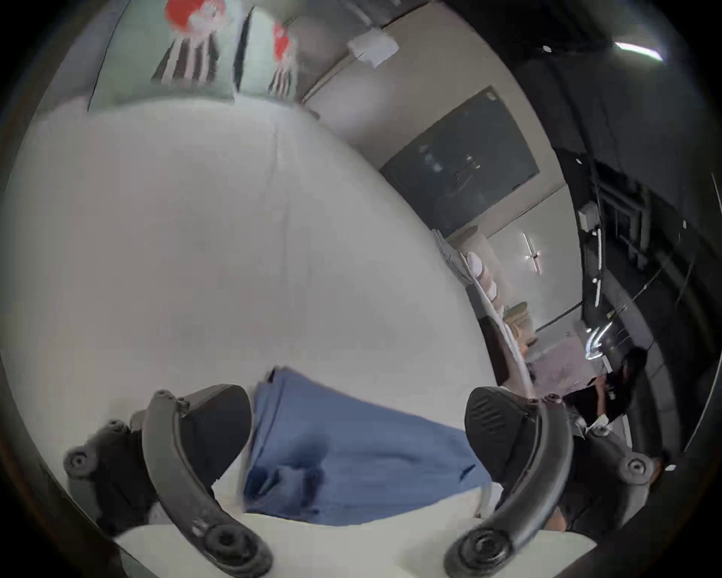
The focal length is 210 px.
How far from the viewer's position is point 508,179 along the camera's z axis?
2.33m

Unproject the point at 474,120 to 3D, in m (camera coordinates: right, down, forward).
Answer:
(1.422, -2.122, 1.904)

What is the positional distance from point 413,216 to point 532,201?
289.5 cm

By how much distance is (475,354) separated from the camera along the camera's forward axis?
2.316 ft

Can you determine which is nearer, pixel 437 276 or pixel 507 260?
pixel 437 276

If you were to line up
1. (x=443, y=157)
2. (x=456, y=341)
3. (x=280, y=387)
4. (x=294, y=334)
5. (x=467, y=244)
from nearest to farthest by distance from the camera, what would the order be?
(x=280, y=387) → (x=294, y=334) → (x=456, y=341) → (x=443, y=157) → (x=467, y=244)

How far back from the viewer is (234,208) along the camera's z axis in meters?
0.23

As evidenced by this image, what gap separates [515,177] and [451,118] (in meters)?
1.26

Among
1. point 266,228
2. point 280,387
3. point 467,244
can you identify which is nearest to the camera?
point 280,387

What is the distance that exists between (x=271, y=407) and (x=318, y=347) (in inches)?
3.35

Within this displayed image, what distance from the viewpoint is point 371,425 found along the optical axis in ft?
0.70

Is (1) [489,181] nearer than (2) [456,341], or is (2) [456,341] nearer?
(2) [456,341]

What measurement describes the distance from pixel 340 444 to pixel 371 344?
143 mm

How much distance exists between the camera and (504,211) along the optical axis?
265.6 centimetres

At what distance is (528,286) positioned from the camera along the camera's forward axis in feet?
11.46

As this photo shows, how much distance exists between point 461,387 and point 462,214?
2961 mm

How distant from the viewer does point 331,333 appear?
247 mm

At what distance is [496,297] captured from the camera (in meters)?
3.08

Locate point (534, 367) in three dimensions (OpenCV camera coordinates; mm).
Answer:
(5733, 2620, 5267)

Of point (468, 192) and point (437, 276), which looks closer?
point (437, 276)

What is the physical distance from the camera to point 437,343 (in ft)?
1.55

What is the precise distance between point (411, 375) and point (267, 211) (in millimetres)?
333

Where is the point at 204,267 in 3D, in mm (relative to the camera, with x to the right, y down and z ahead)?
(-147, -20, 165)
